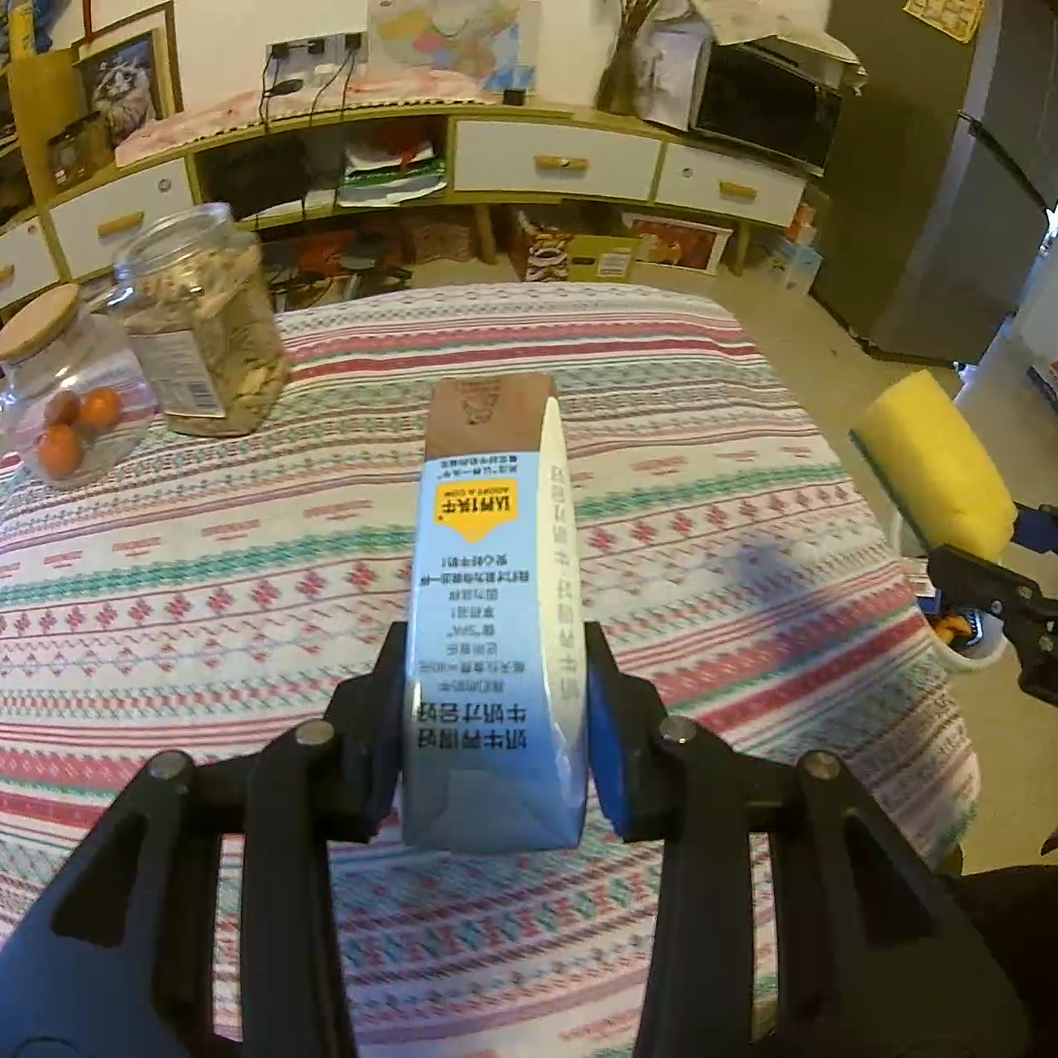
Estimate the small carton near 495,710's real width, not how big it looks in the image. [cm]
3.5 centimeters
